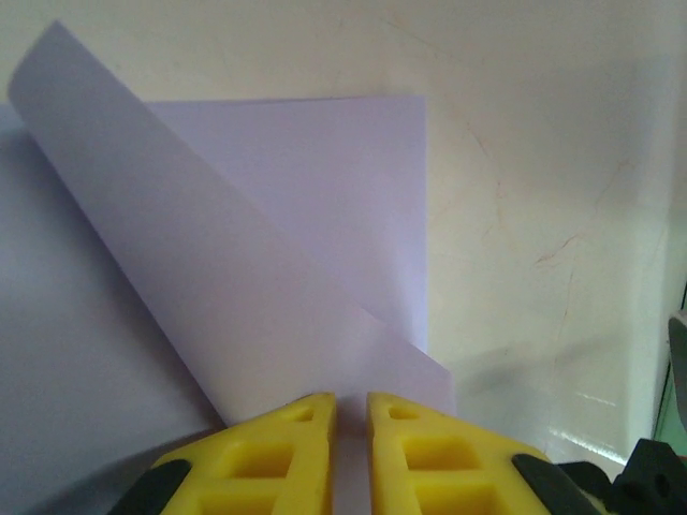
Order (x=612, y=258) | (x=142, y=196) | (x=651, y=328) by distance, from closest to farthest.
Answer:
(x=142, y=196) < (x=612, y=258) < (x=651, y=328)

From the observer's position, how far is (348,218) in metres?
0.10

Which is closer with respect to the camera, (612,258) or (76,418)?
(76,418)

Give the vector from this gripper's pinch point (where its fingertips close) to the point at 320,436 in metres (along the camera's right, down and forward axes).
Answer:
(-0.006, -0.005, -0.023)

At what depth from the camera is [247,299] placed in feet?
0.25

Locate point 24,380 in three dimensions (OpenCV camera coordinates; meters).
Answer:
(-0.047, 0.018, 0.061)

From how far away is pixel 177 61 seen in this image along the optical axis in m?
0.07

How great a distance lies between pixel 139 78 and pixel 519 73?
112mm

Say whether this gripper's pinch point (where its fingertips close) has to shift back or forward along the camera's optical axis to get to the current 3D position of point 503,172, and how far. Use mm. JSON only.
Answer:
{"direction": "forward", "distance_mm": 41}

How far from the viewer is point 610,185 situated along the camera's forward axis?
196 mm

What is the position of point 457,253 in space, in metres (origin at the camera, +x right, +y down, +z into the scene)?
(0.034, -0.001, 0.126)

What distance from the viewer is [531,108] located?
138mm

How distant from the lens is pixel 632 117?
200 mm

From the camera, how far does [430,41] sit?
10.2cm

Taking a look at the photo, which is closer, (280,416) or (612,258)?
(280,416)

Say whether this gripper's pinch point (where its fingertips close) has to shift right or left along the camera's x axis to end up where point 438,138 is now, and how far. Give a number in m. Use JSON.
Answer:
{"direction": "right", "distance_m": 0.023}

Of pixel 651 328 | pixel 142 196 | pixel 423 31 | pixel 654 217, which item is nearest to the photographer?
pixel 142 196

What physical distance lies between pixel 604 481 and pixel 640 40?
0.605ft

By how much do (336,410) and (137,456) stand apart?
1.51 inches

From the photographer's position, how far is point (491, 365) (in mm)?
152

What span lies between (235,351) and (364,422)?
37 millimetres

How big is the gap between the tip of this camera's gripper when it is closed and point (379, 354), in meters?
0.02

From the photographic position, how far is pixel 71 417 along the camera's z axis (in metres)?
0.07

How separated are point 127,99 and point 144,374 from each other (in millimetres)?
45

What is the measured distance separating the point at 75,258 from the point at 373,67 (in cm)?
6.9

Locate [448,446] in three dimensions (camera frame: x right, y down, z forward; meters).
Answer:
(0.018, 0.032, 0.071)

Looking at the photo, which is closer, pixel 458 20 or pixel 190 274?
pixel 190 274
